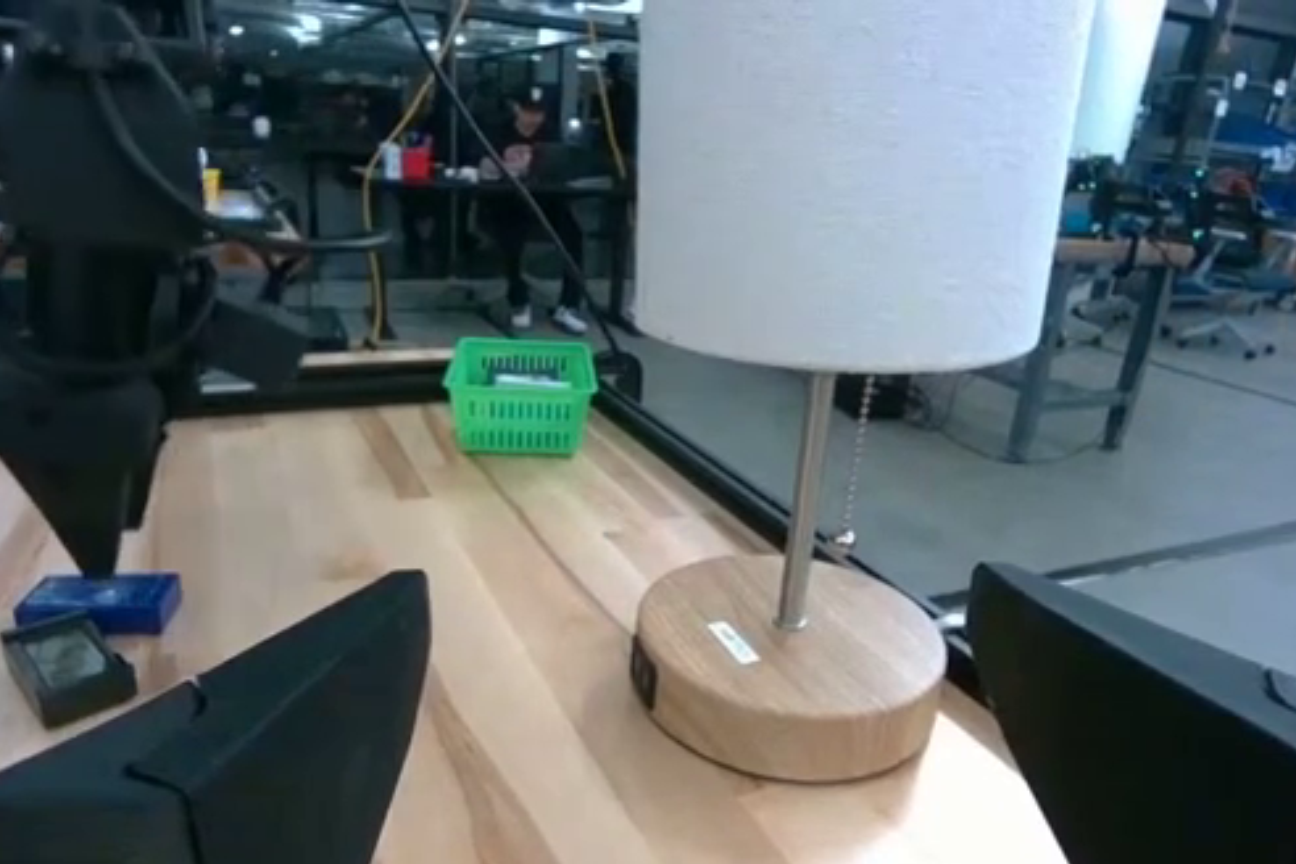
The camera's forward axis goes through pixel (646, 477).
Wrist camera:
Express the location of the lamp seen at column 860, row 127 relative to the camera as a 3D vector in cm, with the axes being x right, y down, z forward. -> (6.6, -10.2, 25.1)
